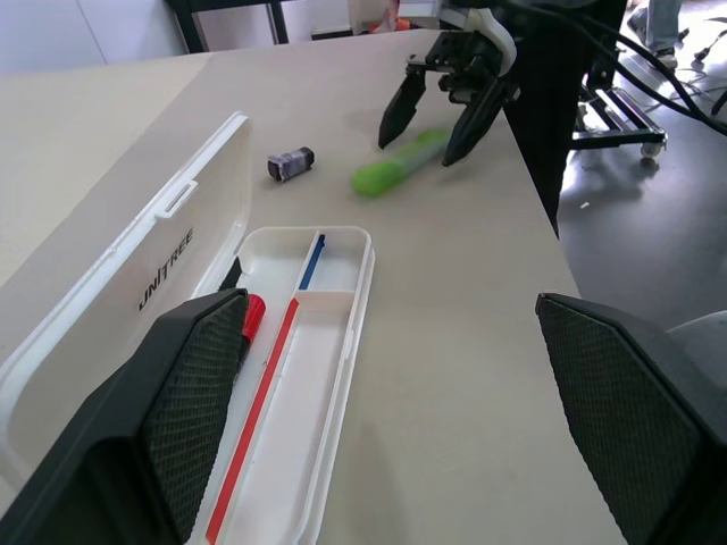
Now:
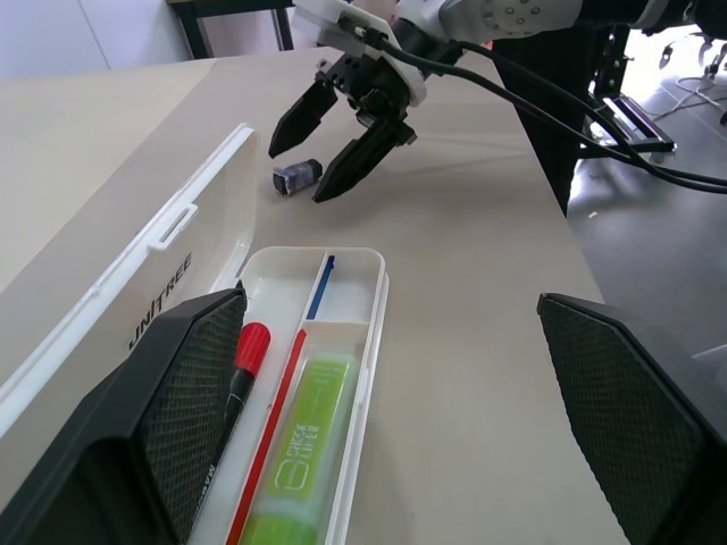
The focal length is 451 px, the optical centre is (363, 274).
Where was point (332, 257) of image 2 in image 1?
[322, 235]
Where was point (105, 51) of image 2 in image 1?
[101, 46]
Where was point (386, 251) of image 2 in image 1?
[373, 230]
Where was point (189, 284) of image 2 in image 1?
[191, 258]
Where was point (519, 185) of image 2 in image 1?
[499, 169]
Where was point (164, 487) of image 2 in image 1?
on the gripper
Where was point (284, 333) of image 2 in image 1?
[278, 303]
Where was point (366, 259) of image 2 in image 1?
[353, 237]
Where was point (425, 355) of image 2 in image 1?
[406, 322]
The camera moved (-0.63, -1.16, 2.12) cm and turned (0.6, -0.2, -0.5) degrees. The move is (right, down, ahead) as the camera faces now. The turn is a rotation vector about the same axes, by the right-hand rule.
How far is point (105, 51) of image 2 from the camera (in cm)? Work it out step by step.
Match in image 1: (101, 46)
Lens distortion: small
Without the rotation = (101, 46) rotated by (-0.6, 0.2, 0.5) degrees = (106, 50)
Disparity in x = 106 - 105 = 1 px, too small to triangulate
Estimated depth ≈ 98.5 cm
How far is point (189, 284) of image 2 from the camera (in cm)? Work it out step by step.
Match in image 1: (191, 258)
Lens distortion: small
Without the rotation = (191, 258) rotated by (-0.6, 0.2, 0.5) degrees = (193, 261)
Disparity in y = 261 - 284 = -23 px
Pixels from centre = 261 - 274 = -13 px
Depth = (focal length × move down - pixels from centre × move ahead) / disparity = (451 × (-1.16) - (-13) × 2.12) / (-23) = (-523.16 - (-27.56)) / (-23) = -495.6 / (-23) = 21.5 cm
